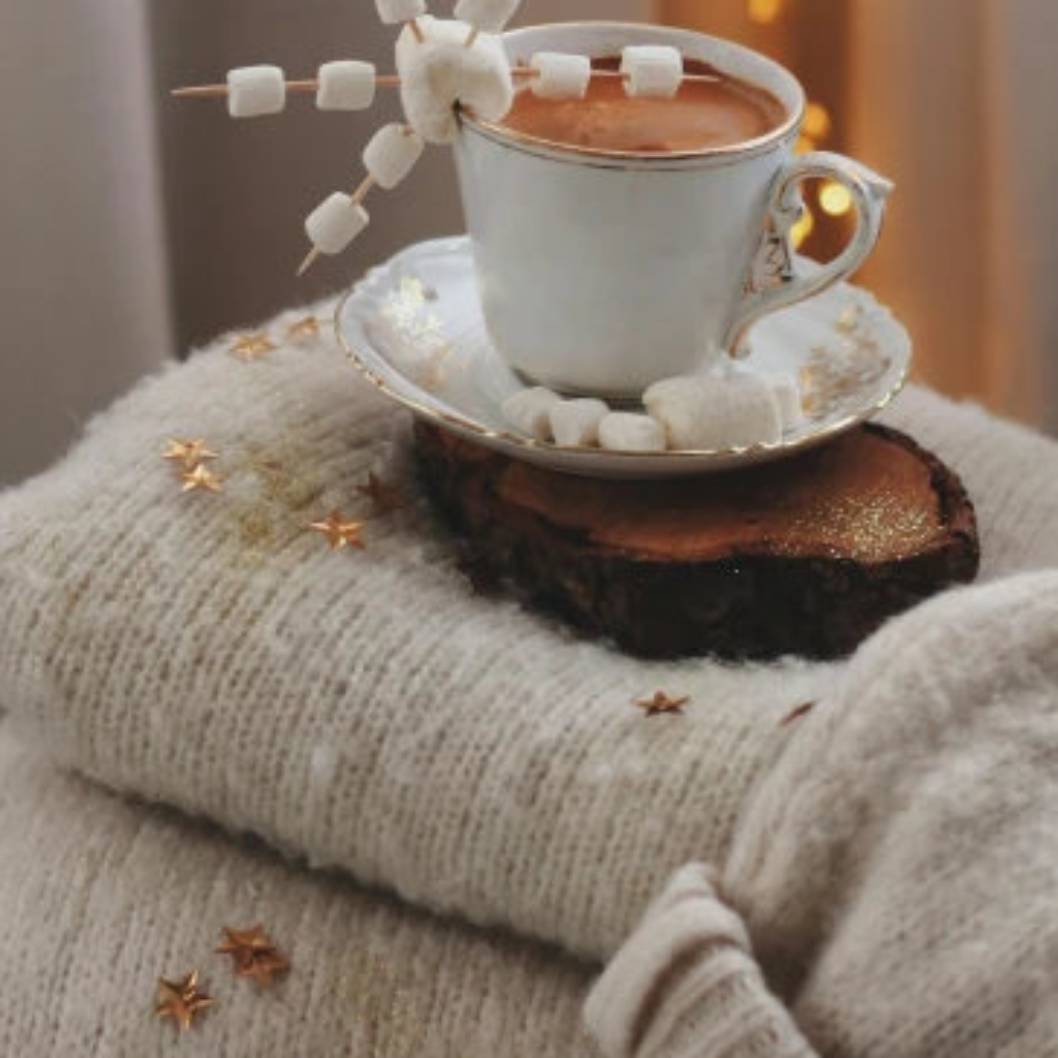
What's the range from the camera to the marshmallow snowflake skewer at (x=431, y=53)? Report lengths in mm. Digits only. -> 839
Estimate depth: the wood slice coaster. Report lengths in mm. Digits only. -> 815
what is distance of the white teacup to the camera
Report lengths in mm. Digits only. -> 830
